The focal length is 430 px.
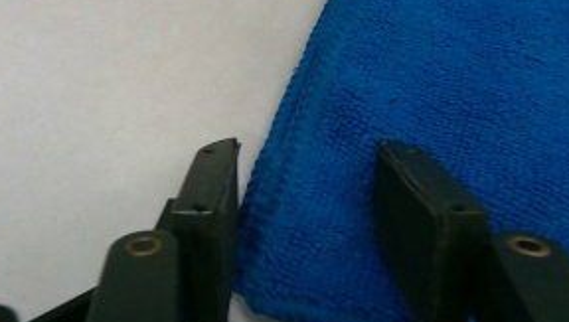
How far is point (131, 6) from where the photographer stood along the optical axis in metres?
0.132

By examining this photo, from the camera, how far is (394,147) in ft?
0.306

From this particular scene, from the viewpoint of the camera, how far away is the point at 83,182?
0.109 m

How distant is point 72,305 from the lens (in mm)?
63

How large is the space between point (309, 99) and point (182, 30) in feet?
0.176

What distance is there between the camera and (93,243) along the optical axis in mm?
103

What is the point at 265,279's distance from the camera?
0.285 feet

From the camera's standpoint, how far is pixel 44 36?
0.125 m

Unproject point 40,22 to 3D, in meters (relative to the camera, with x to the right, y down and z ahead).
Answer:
(-0.075, -0.042, 0.127)

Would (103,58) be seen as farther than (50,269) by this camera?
Yes

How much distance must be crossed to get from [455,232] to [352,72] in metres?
0.053

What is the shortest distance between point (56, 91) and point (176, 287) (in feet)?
0.287

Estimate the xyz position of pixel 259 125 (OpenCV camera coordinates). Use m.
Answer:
(-0.007, -0.010, 0.119)

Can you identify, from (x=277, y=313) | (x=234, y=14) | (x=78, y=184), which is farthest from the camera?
(x=234, y=14)

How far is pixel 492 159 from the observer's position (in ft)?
0.333

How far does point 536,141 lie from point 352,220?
50mm

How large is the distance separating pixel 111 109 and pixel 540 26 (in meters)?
0.124

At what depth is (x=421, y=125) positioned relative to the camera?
0.340 feet

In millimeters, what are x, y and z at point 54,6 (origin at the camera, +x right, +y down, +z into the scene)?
(-72, -48, 129)

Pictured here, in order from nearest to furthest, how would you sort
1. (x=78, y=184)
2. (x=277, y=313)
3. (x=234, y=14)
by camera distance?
(x=277, y=313)
(x=78, y=184)
(x=234, y=14)

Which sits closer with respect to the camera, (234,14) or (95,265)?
(95,265)

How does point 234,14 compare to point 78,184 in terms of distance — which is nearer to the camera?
point 78,184

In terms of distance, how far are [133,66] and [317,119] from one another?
6.0 centimetres
